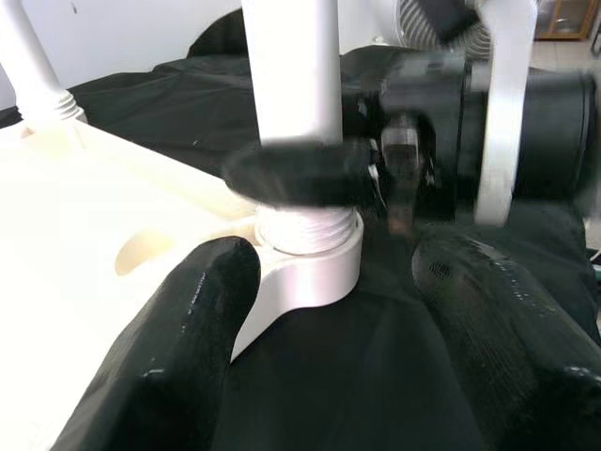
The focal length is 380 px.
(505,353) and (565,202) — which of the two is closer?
(505,353)

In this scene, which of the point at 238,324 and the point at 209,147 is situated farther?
the point at 209,147

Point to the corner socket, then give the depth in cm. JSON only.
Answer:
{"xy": [311, 262], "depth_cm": 18.2}

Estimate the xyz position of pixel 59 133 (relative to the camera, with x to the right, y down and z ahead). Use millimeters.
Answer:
(-220, -82, 347)

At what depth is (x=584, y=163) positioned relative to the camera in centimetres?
10.6

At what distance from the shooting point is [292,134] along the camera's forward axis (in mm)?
147

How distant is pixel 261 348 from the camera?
18.8 centimetres

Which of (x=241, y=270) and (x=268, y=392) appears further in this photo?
(x=268, y=392)

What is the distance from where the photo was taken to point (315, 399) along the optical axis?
6.47 inches

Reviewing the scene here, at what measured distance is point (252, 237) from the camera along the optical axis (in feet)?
0.640

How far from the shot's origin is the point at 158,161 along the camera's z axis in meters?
0.271

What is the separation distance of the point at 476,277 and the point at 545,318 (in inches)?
0.57

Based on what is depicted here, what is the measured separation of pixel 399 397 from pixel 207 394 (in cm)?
11.9

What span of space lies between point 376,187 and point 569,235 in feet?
0.579

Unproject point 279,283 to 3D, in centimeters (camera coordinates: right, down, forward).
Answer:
(-1.1, 2.8, 18.4)

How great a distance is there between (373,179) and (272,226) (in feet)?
0.245

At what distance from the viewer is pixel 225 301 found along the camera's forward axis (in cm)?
7.6

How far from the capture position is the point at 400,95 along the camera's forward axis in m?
0.113
